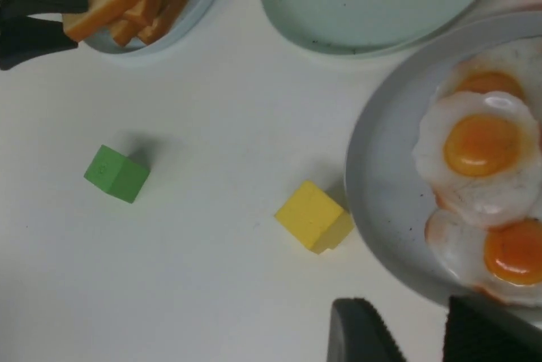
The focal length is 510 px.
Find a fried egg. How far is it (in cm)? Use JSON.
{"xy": [479, 159], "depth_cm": 30.8}
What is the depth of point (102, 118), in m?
0.527
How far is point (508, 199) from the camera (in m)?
0.302
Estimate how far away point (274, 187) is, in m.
0.401
